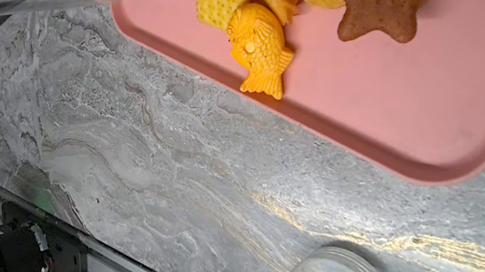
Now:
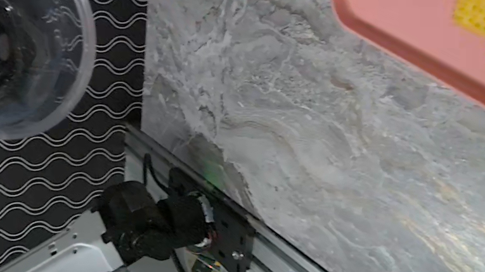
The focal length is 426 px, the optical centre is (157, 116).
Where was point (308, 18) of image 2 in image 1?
[98, 32]
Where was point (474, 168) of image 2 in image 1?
[235, 144]
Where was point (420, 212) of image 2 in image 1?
[206, 192]
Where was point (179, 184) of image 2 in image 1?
[12, 218]
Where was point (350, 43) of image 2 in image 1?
[133, 50]
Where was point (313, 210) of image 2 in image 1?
[130, 213]
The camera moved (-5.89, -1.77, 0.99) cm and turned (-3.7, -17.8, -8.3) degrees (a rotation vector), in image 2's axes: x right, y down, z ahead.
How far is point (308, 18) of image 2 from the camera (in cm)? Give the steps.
In image 1: (98, 32)
Lens distortion: small, but non-square pixels can throw off triangulation
Estimated depth ≈ 41.5 cm
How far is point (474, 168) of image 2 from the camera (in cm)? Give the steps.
In image 1: (235, 144)
Lens distortion: small
Without the rotation = (235, 144) rotated by (3.7, 17.8, 8.3) degrees = (381, 140)
Shift in x = 381 − 474 = -93 px
Pixels from centre = 381 − 157 = 224 px
Depth = (focal length × move right − pixels from centre × move ahead) ÷ shift = (426 × (-5.89) − 224 × 0.99) ÷ (-93) = (-2509.14 − 221.76) ÷ (-93) = -2730.9 ÷ (-93) = 29.4 cm
